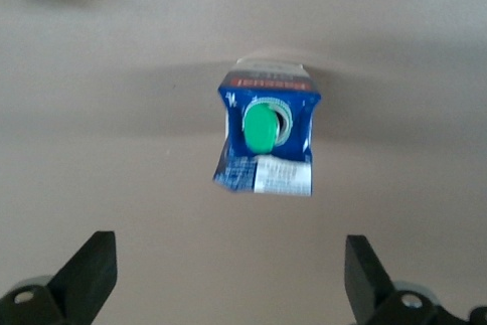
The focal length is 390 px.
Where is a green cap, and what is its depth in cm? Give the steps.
Location: (260, 120)
Edges: (261, 104), (261, 153)
Apparent span = 153 - 104 = 49 px
True span ~ 3.2 cm
Distance from the camera = focal length * true span / apparent span = 390 * 3.2 / 49 = 25.5 cm
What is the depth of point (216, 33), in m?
0.436
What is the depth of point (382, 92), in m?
0.445
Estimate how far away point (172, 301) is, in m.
0.516
